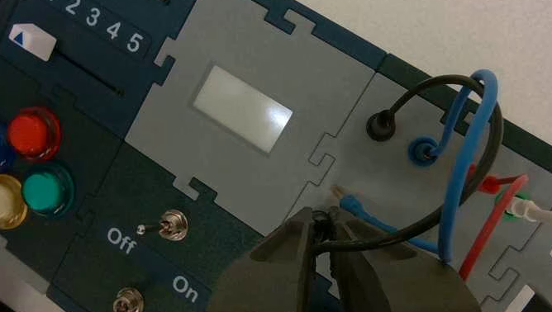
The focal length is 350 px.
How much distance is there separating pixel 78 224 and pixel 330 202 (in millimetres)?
149

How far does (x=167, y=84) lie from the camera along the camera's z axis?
0.195 m

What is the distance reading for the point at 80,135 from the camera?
21.0 centimetres

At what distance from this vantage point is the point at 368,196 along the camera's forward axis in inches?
6.69

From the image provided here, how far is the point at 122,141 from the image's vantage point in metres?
0.204

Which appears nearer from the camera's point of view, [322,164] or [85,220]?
[322,164]

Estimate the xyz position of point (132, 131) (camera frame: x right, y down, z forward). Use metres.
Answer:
(-0.079, -0.014, 0.202)

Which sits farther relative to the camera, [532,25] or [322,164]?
[532,25]

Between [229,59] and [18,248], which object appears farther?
[18,248]

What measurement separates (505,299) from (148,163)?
0.194m

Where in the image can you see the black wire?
(495,130)

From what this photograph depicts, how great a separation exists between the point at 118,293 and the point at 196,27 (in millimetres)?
157

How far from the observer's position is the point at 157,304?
0.665 feet

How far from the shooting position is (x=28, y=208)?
222mm

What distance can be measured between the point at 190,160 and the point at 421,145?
0.390 feet

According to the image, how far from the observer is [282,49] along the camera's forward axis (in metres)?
0.178

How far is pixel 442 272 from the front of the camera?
0.256 ft

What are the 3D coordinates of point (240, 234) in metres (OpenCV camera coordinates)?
(-0.018, 0.042, 0.188)

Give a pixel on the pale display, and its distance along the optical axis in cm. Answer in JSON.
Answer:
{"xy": [244, 110], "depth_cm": 18.5}

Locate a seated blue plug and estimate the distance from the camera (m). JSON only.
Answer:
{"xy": [422, 151], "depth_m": 0.159}
